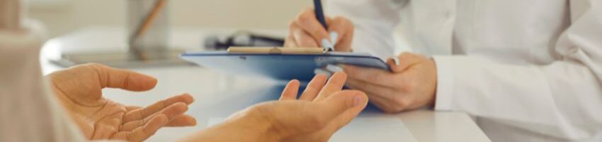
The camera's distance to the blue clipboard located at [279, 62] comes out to 4ft.
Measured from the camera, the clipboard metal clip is 4ft away.
